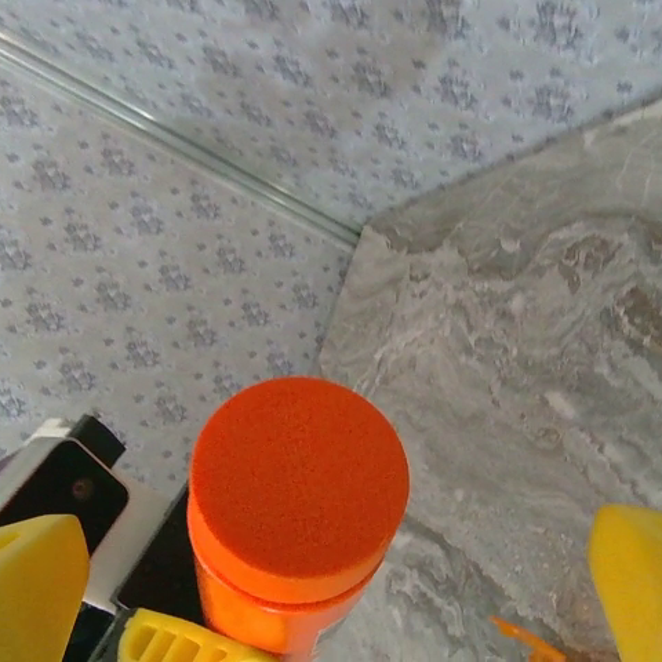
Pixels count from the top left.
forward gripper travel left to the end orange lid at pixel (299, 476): 0.9 in
